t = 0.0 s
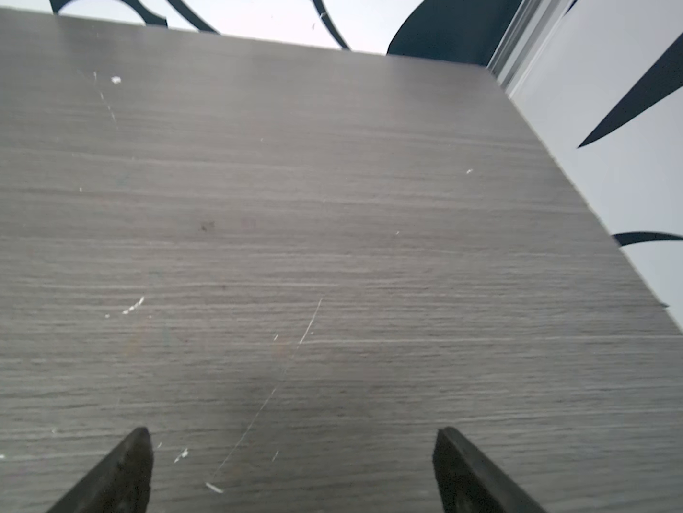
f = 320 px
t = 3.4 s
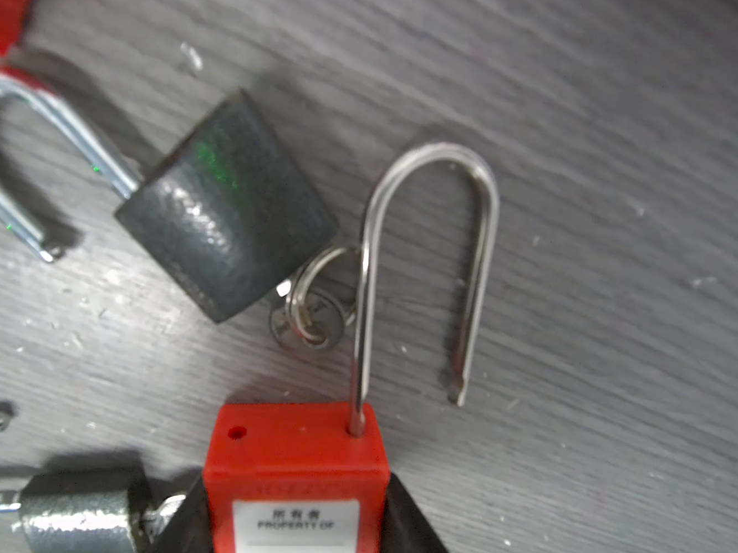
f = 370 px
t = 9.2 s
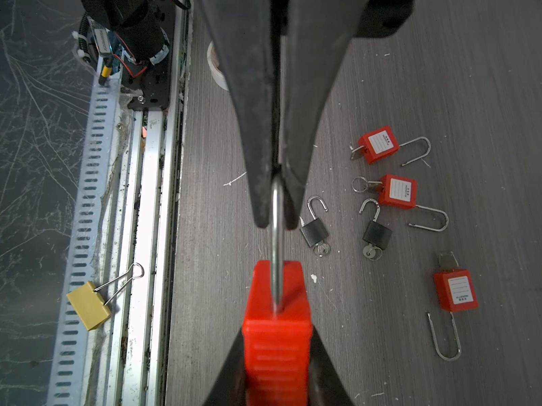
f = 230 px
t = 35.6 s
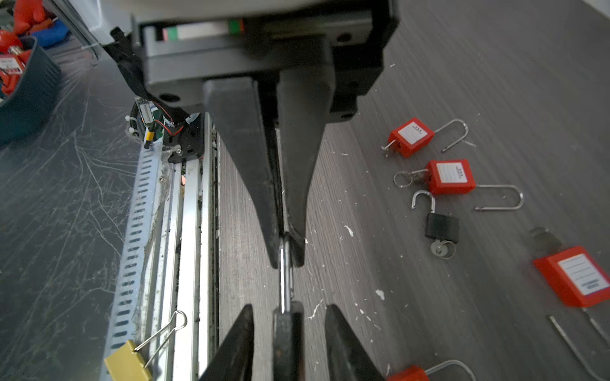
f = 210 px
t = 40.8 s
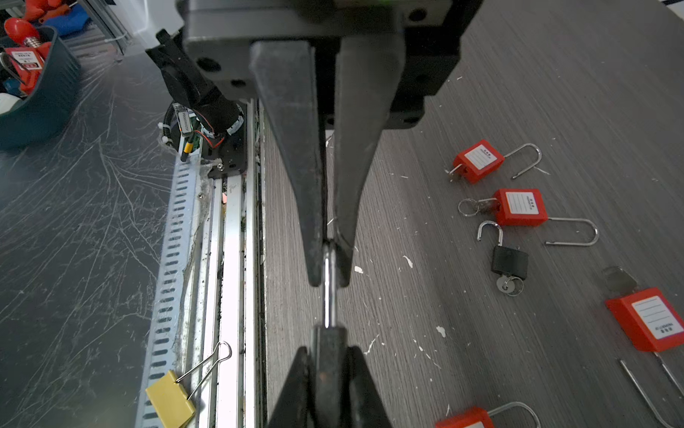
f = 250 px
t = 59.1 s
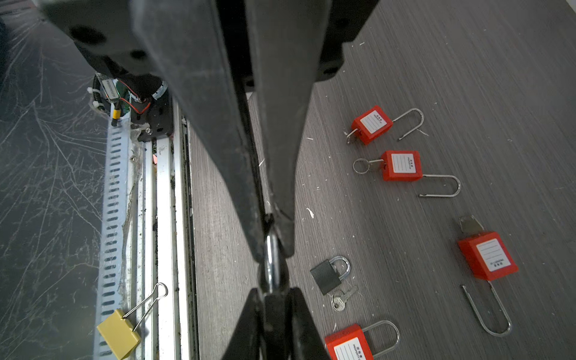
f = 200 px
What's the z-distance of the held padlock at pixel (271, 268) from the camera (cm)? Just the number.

7.1

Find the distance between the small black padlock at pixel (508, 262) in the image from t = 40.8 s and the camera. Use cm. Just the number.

28.9

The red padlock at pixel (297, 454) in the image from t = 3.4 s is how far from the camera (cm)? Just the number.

7.8

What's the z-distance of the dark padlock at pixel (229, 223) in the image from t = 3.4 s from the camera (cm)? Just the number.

6.1

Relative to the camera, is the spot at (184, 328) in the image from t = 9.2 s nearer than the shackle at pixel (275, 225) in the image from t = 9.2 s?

No

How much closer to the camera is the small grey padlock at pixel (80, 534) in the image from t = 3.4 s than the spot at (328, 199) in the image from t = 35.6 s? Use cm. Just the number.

21.9

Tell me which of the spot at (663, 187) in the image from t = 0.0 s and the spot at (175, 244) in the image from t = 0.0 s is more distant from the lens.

spot at (663, 187) in the image from t = 0.0 s

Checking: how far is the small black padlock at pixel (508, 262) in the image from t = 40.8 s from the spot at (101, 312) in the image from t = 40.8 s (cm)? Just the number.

48.9

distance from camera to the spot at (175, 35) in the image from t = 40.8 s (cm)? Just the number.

26.8

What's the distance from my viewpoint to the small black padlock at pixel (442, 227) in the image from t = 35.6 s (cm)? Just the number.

25.3

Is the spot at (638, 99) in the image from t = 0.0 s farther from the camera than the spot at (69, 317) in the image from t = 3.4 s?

Yes

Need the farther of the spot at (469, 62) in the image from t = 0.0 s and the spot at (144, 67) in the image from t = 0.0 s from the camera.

spot at (469, 62) in the image from t = 0.0 s

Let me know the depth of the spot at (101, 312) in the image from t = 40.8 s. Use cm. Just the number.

29.9

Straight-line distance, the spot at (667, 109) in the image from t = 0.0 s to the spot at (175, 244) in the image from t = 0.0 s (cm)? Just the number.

41.0

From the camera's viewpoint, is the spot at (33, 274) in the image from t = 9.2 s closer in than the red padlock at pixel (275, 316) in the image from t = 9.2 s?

No

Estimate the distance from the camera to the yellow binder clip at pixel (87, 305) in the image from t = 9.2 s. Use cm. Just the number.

28.5

